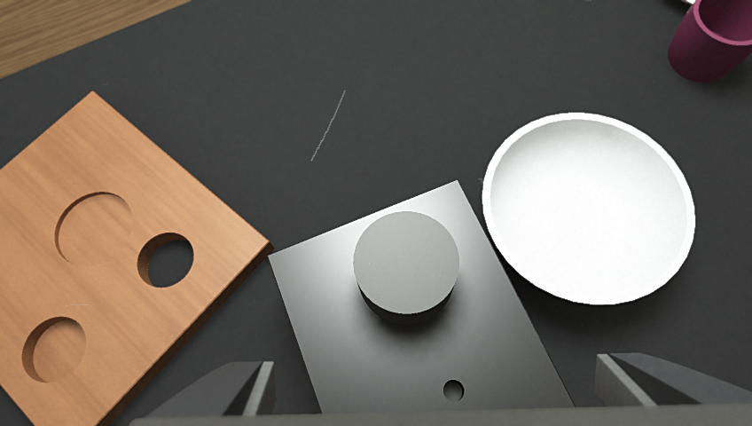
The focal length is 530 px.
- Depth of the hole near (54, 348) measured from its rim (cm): 0.7 cm
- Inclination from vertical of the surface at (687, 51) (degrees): 4°
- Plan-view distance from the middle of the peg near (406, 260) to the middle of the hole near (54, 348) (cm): 15.2 cm
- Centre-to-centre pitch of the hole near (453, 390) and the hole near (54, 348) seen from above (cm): 16.7 cm
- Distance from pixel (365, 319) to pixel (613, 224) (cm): 12.8 cm
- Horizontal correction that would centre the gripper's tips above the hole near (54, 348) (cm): 15.8 cm
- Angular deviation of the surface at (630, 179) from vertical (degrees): 39°
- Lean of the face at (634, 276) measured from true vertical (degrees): 32°
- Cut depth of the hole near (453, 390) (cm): 0.7 cm
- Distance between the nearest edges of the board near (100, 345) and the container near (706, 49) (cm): 22.0 cm
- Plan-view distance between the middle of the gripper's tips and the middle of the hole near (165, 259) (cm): 12.8 cm
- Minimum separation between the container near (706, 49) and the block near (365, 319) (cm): 14.2 cm
